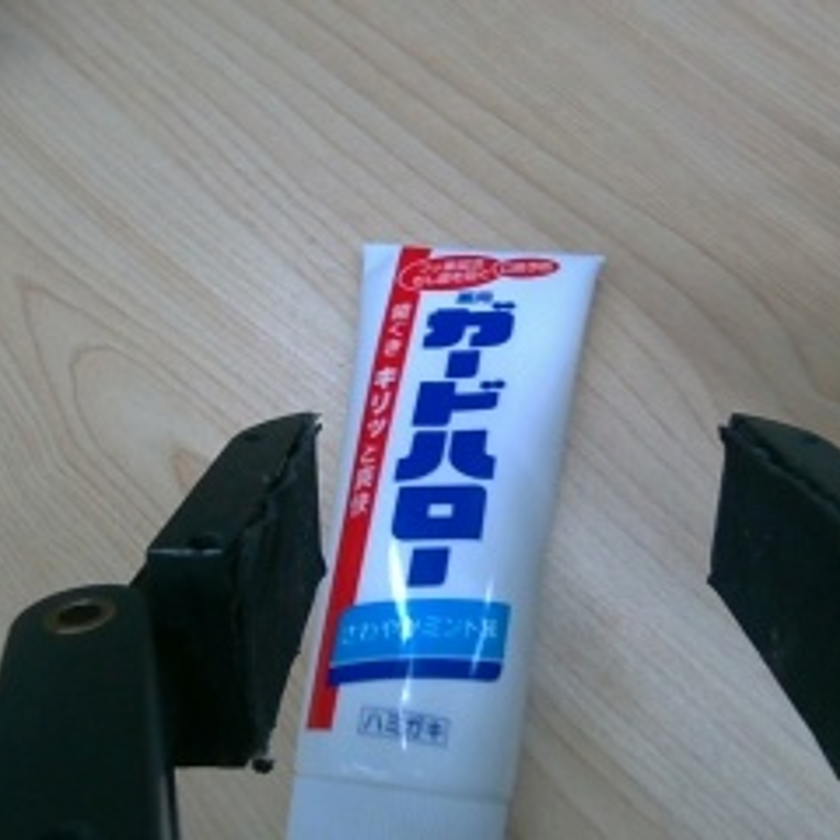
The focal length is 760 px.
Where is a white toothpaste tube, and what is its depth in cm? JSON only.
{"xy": [474, 313], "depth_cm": 17.6}
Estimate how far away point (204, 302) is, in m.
0.204
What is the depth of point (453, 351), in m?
0.170
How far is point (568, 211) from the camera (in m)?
0.209
